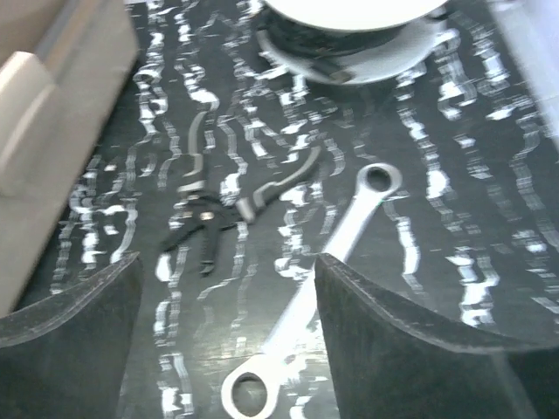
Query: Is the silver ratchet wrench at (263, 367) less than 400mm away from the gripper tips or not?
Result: Yes
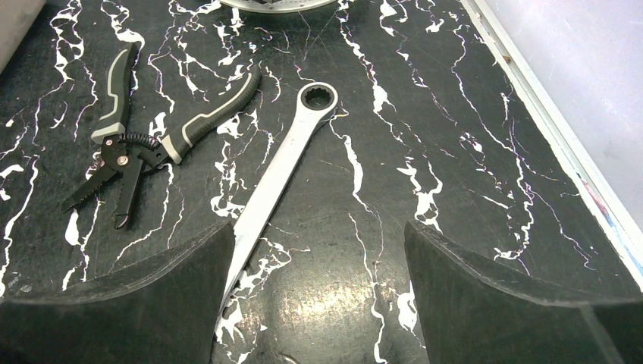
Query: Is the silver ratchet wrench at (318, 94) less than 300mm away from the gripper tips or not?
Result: Yes
